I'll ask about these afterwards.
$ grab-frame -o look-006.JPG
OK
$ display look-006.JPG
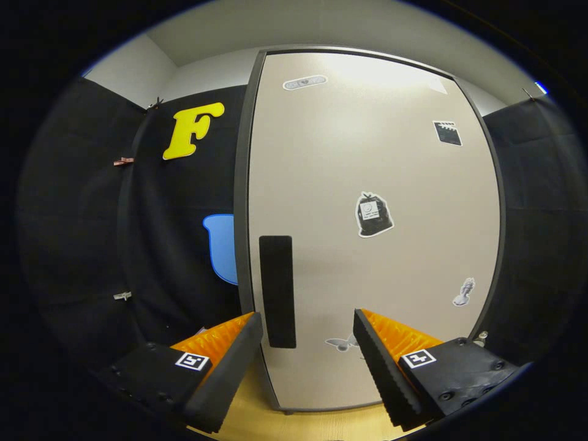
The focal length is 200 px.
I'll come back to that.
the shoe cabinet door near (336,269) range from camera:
19.7 centimeters.
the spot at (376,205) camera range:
19.3 centimeters.
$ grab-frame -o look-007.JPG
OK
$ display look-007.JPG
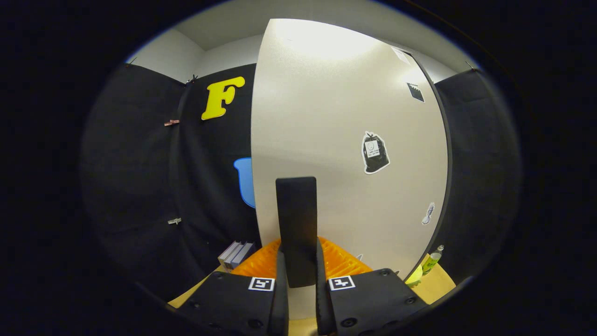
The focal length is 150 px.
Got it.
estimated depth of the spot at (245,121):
71.6 centimeters.
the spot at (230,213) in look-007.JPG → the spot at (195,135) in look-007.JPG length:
57.4 centimeters.
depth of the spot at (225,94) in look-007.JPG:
68.0 centimeters.
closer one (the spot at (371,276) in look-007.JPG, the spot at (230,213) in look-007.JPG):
The spot at (371,276) in look-007.JPG.
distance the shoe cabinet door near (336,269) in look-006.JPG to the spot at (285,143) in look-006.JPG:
16.3 centimeters.
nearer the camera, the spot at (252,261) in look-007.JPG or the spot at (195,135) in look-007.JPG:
The spot at (252,261) in look-007.JPG.
